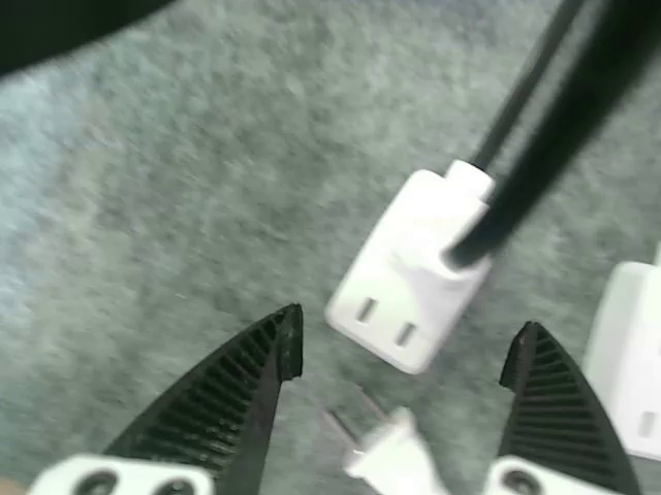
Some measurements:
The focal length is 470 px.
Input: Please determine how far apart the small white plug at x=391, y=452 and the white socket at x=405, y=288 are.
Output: I get 2.0 in.
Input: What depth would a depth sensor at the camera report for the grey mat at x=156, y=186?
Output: 6.0 in.
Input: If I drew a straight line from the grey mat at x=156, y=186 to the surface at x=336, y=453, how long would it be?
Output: Best guess: 4.2 in.
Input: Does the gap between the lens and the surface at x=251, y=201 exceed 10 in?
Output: No
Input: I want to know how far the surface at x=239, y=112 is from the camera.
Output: Its depth is about 5.8 in.
